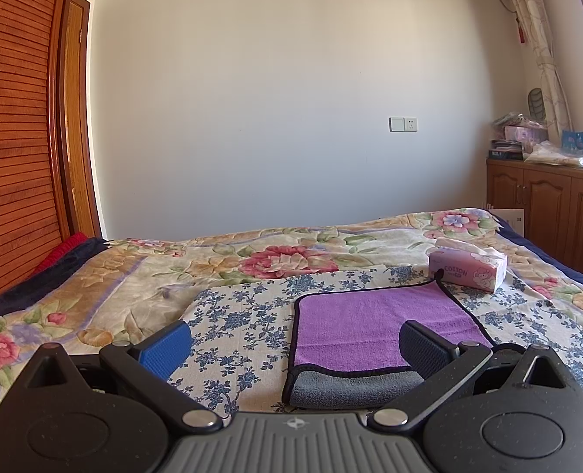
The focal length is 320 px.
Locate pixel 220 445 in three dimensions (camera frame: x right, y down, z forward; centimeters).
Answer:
(-1.4, 3.9, 5.0)

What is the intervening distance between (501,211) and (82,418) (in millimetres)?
1964

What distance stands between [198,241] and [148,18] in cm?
157.7

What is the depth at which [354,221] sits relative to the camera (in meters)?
1.897

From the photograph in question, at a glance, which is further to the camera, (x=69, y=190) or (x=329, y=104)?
(x=329, y=104)

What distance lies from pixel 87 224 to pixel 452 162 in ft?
7.495

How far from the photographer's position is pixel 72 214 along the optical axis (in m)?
0.891

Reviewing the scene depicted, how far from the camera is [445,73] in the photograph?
1.653 metres

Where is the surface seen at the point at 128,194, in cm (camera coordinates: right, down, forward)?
(-102.7, -27.3, 184.4)

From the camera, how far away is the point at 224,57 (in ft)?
5.389

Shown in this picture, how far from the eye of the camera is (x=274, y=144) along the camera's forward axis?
1.785 m

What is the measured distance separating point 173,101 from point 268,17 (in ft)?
2.460

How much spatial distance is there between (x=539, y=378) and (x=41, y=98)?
1177 mm

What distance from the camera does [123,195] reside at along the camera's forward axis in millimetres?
1846

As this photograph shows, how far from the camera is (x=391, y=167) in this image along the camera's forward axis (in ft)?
5.960

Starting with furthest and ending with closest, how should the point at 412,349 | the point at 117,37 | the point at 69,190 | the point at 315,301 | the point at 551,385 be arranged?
the point at 117,37 > the point at 69,190 > the point at 315,301 > the point at 412,349 > the point at 551,385

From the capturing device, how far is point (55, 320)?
521 millimetres

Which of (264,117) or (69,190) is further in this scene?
(264,117)

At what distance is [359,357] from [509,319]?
10.62 inches

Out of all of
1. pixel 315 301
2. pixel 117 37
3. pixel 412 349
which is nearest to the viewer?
pixel 412 349

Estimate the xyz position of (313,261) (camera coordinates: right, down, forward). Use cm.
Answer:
(5.9, 6.7, 87.3)

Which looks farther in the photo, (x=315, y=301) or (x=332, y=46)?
(x=332, y=46)

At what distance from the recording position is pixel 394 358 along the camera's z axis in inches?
15.21
